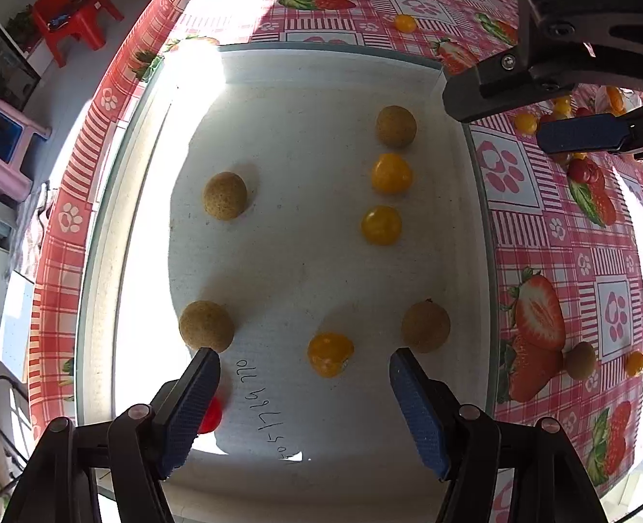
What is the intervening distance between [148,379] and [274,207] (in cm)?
12.1

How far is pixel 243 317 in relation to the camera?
0.15 meters

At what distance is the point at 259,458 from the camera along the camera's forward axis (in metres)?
0.13

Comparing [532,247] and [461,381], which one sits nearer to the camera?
[461,381]

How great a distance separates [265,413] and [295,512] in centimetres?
6.0

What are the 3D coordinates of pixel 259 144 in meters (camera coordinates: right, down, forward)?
(-0.038, -0.075, 0.176)

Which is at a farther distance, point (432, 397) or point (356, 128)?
point (356, 128)

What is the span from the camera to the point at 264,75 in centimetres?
18.9

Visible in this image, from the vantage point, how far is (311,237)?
162 millimetres

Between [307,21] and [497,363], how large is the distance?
321 mm

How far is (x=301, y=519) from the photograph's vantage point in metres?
0.11

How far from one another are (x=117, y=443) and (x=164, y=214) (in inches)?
5.53

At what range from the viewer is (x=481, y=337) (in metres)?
0.13

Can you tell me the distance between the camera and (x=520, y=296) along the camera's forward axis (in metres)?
0.16

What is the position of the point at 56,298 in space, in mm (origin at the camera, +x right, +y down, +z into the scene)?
(-149, 19, 118)

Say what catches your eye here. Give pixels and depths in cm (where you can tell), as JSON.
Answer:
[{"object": "red tomato", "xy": [211, 415]}, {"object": "white tray", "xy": [398, 496], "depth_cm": 12.8}, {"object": "brown fruit", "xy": [580, 361]}, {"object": "yellow tomato", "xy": [636, 362]}]

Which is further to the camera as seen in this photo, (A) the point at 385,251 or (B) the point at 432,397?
(A) the point at 385,251

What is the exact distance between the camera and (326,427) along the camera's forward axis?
13.7 cm
